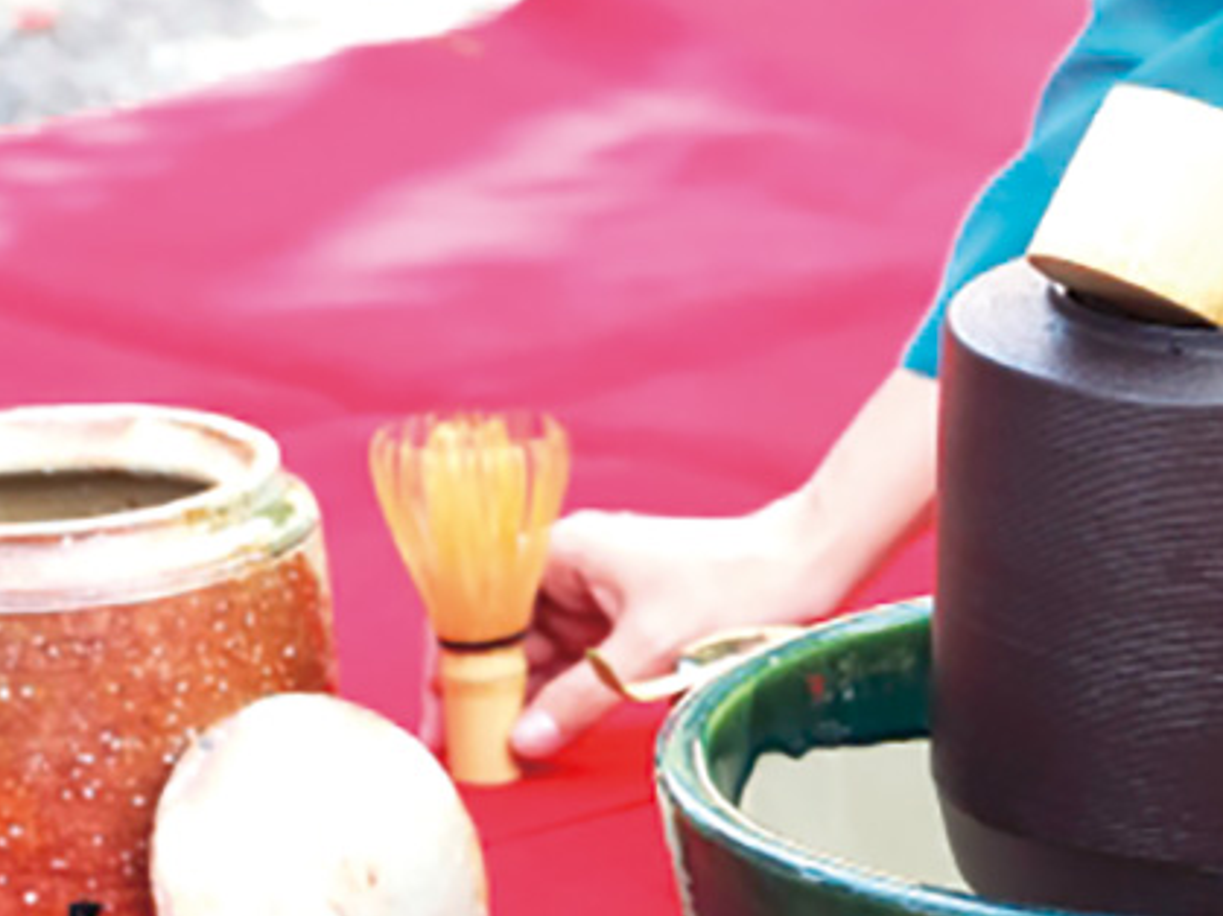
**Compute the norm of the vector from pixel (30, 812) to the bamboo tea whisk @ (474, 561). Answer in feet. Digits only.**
0.9

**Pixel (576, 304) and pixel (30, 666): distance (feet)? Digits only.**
3.2

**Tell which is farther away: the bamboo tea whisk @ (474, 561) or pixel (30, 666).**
bamboo tea whisk @ (474, 561)

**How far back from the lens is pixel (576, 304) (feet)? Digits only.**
8.8

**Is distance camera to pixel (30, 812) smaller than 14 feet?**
Yes.

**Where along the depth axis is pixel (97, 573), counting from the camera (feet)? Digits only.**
5.6

